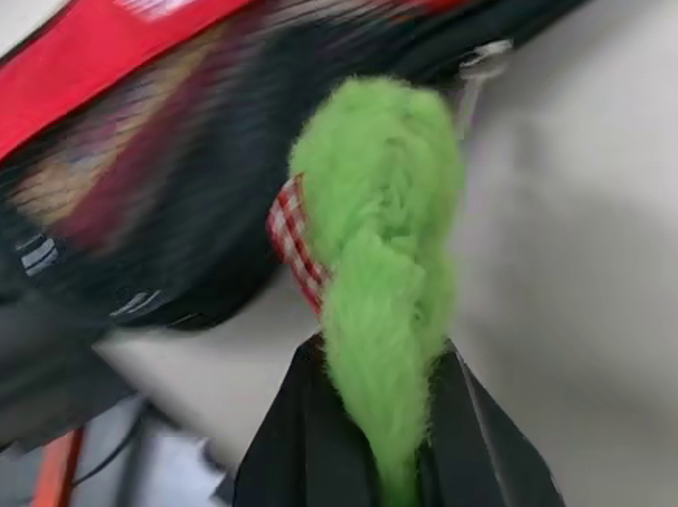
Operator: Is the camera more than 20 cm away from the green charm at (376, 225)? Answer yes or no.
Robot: No
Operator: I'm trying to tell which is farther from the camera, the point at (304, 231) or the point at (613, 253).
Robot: The point at (613, 253)
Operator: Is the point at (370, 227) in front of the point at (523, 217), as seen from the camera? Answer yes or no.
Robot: Yes
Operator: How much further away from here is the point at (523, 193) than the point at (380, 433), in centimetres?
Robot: 9.0 cm
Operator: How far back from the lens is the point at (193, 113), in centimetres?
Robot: 15.3 cm
